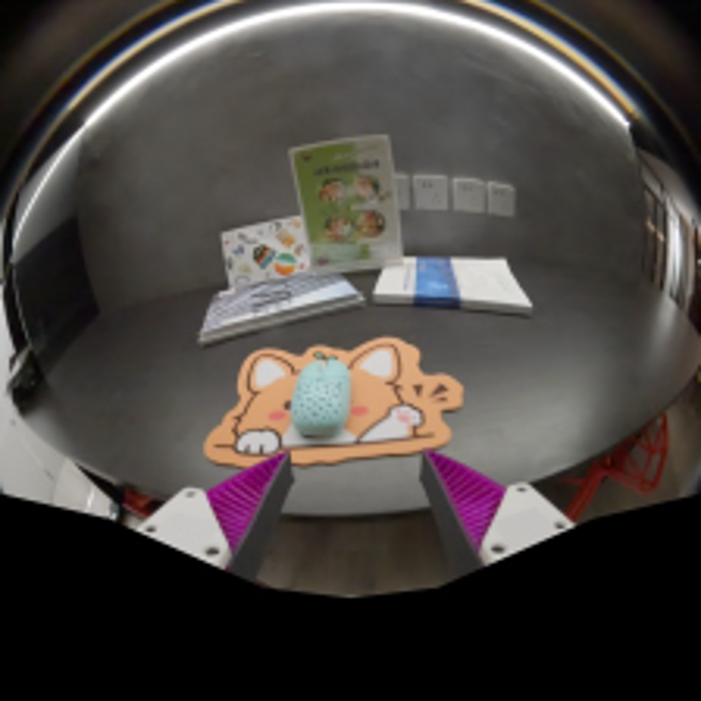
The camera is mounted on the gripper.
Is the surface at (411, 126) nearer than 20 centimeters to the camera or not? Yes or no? no
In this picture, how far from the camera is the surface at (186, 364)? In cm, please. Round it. 39 centimeters
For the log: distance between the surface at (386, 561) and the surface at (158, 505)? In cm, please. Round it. 90 centimeters
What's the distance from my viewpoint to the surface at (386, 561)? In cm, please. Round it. 88 centimeters
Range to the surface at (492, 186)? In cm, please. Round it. 55 centimeters
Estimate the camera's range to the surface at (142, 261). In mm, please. 634 millimeters
